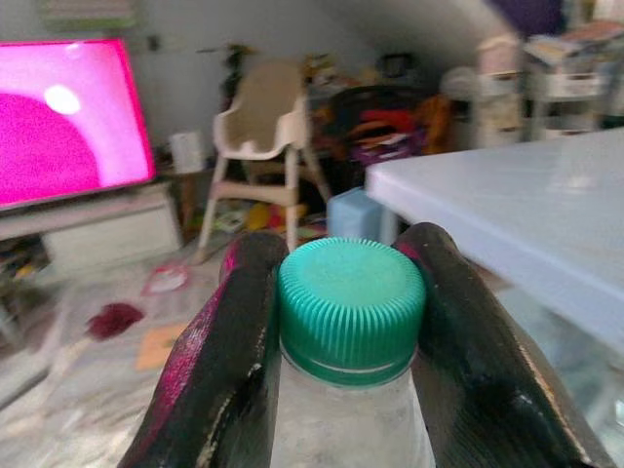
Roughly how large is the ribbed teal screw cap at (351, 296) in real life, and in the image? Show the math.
Real size ≈ 3.2 cm
Edge pixels: (351, 239), (351, 385)
Size in pixels = 385 − 239 = 146 px
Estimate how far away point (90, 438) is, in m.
1.07
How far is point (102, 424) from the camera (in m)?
1.11
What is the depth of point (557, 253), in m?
0.35
